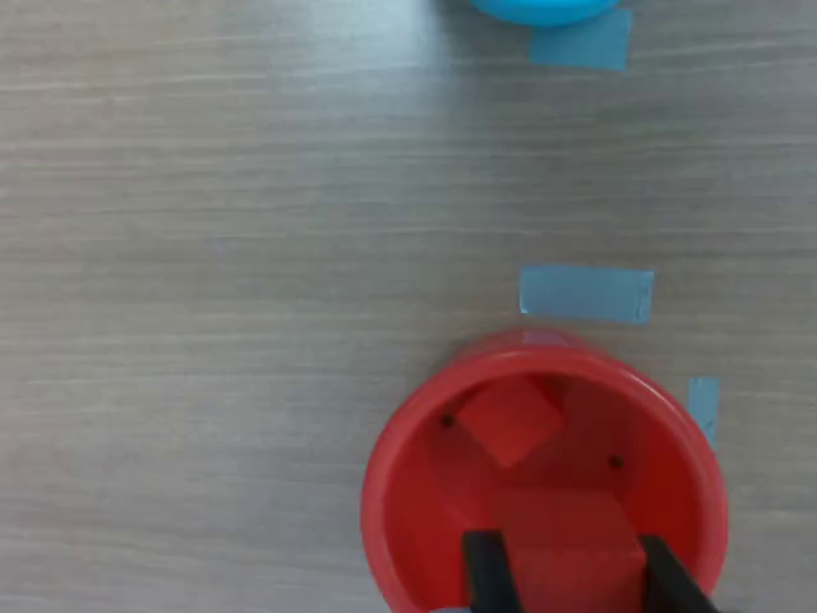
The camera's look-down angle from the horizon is 78°.
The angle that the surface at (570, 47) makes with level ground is 1°.
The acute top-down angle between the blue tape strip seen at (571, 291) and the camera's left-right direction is 4°.
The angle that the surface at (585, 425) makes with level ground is 9°.
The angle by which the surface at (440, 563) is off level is 90°.
